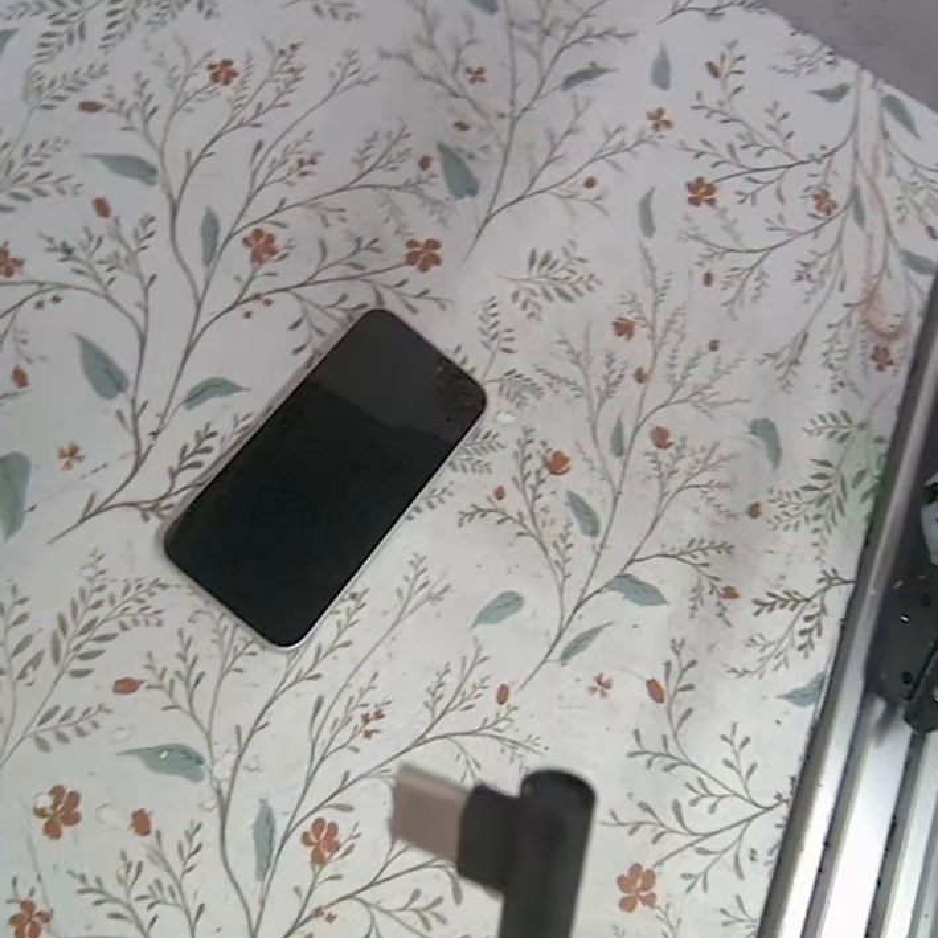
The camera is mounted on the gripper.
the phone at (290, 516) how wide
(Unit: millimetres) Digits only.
67
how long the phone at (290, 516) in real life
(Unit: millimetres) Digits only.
139
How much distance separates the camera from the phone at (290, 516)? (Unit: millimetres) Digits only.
364
